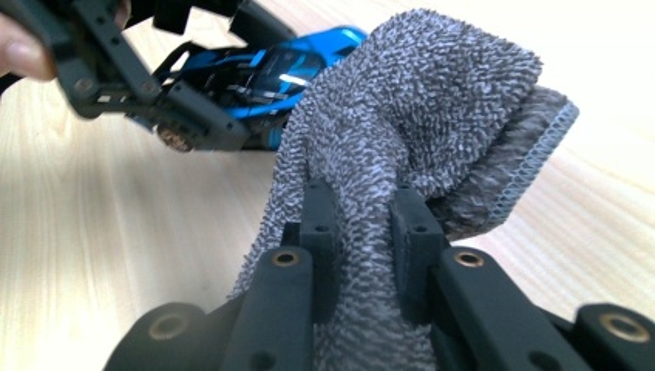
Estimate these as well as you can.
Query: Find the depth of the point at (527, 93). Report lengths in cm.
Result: 9.5 cm
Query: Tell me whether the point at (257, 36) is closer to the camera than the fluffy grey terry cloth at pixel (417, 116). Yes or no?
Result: no
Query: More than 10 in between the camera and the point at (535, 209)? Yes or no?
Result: no
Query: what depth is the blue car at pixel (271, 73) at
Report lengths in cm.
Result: 16.2 cm
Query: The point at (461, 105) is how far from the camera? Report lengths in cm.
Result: 9.9 cm
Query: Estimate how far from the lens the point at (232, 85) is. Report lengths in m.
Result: 0.166 m
